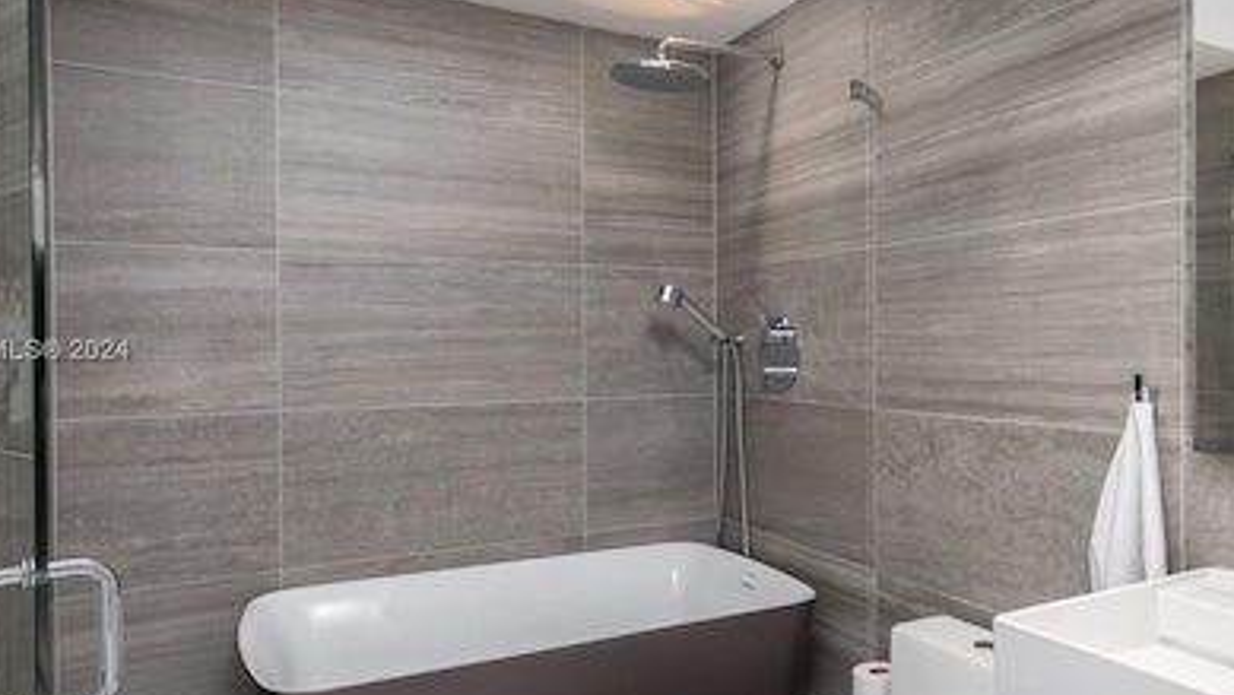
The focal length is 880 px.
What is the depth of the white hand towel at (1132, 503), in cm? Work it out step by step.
Opposite edges: (1132, 401), (1132, 584)
True size: about 34.1 cm
Size in the image = 584 - 401 = 183 px
Distance from the camera = focal length * true size / size in the image = 880 * 34.1 / 183 = 164.0 cm
